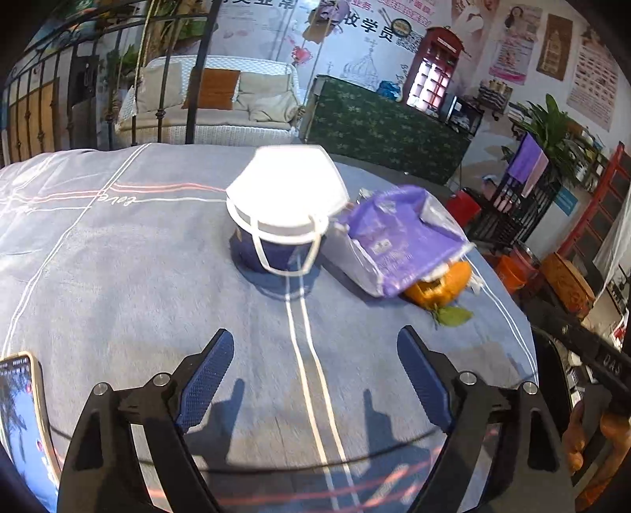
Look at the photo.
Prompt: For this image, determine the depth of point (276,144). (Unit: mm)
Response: 1245 millimeters from the camera.

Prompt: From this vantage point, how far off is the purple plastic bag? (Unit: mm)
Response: Estimated at 244 millimeters.

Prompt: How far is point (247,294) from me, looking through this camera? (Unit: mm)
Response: I'd say 202 millimeters.

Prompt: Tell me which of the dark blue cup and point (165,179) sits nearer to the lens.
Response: That's the dark blue cup.

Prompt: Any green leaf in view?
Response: Yes

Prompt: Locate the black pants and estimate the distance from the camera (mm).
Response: I can't see the black pants here.

